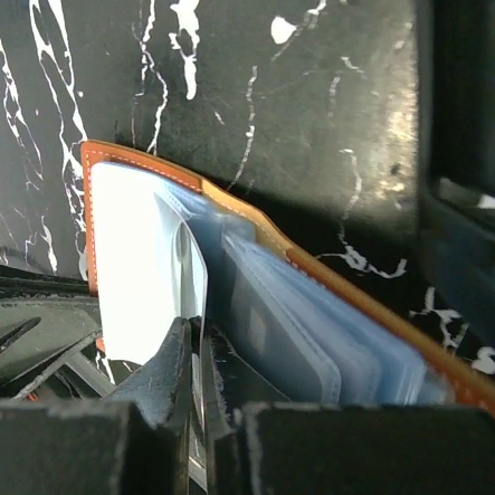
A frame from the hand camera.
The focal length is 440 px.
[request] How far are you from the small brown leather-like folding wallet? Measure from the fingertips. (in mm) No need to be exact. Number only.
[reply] 81
